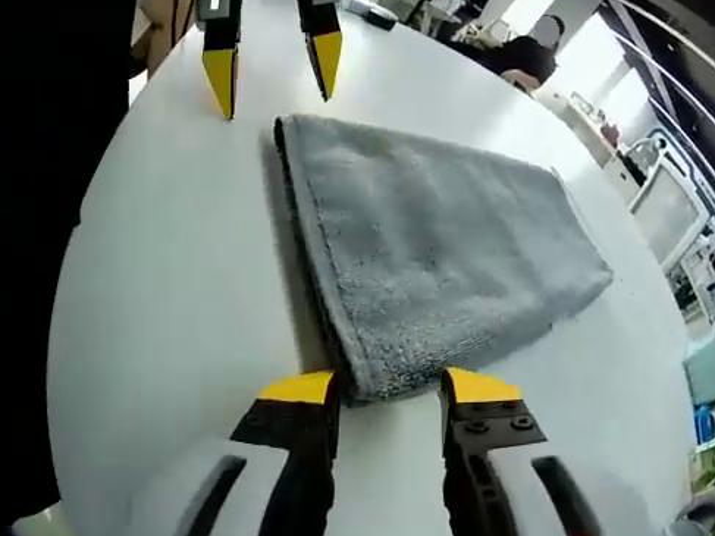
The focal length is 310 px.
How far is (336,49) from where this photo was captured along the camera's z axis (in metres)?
0.168

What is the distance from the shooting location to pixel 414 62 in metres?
0.406

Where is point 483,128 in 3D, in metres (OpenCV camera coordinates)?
(0.171, -0.188, 0.366)

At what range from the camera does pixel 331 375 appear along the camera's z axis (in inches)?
4.14

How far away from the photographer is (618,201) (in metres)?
0.657

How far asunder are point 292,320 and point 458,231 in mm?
120

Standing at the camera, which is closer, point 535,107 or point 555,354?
point 555,354

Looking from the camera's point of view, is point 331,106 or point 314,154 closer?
point 314,154

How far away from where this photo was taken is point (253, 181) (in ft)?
0.534

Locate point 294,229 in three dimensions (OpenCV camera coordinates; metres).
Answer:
(-0.033, -0.019, 0.159)

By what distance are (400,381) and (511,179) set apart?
0.235 metres

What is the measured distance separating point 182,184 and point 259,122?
0.251 feet

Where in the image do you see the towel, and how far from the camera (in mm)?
(438, 251), 175 mm

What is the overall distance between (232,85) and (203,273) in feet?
0.413

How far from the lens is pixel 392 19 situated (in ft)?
1.487

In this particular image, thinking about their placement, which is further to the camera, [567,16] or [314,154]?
[567,16]

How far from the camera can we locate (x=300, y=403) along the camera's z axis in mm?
88

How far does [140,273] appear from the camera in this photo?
112 mm
